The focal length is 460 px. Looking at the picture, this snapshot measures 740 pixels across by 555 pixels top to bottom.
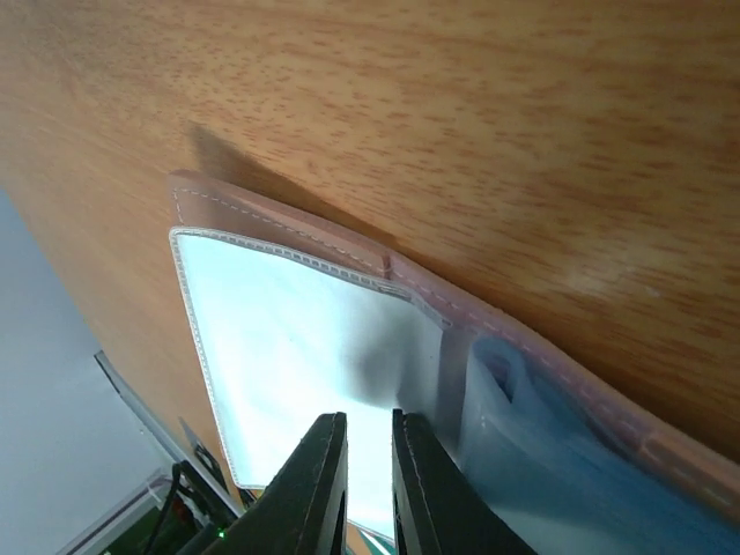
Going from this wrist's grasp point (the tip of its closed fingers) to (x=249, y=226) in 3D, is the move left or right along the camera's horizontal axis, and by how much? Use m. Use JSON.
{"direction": "left", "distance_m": 0.025}

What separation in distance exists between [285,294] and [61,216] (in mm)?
241

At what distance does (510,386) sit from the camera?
0.06 m

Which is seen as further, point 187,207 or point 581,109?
point 187,207

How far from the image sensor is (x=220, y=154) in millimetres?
98

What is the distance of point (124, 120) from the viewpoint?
4.94 inches

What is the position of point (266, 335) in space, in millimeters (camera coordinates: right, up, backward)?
(-23, -14, -103)

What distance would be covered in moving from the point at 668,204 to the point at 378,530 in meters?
0.11

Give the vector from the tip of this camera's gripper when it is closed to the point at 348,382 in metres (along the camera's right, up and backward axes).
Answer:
(-0.004, 0.011, -0.001)

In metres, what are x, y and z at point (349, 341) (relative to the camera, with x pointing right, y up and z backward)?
(-0.003, -0.013, -0.089)

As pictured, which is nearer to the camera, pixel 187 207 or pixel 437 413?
pixel 437 413

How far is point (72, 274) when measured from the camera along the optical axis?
1.206 feet

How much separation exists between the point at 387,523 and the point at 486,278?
0.284ft

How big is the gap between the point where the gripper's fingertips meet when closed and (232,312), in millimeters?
41

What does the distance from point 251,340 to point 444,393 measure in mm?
49

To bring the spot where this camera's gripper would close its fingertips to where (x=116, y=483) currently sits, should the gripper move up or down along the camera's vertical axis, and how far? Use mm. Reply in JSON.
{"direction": "down", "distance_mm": 303}

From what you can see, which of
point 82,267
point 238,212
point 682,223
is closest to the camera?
point 682,223

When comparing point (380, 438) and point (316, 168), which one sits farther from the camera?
point (380, 438)

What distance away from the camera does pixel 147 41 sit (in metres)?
0.09

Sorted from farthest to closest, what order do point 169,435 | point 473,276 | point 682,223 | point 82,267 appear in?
point 169,435 → point 82,267 → point 473,276 → point 682,223

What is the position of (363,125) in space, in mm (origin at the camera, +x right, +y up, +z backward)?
(0, 21, -65)

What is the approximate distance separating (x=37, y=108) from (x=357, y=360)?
0.18 m

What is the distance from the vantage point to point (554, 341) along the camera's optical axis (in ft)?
0.20

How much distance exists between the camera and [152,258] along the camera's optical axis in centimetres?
17.9

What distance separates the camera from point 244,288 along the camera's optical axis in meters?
0.10

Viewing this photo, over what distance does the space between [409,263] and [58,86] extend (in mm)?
145

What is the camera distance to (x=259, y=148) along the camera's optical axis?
87mm
